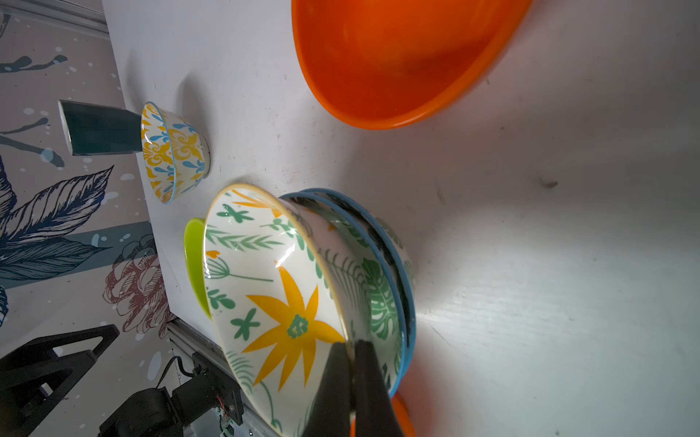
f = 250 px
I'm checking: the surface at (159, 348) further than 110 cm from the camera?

Nope

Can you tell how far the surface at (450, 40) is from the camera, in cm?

About 12.9 cm

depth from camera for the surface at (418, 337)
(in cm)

About 18.1 cm

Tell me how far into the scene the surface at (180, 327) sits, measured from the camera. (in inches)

About 25.0 in

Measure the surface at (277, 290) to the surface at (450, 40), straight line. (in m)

About 0.173 m

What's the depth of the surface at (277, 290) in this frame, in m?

About 0.170 m

